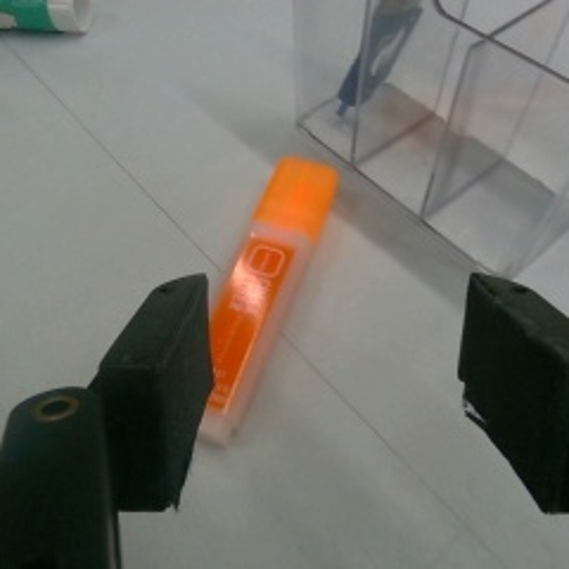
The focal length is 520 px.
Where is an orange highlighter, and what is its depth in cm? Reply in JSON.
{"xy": [292, 207], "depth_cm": 19.9}
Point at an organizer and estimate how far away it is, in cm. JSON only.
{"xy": [477, 100], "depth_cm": 15.8}
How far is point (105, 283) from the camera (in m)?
0.204
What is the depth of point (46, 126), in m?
0.256
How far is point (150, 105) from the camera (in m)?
0.263
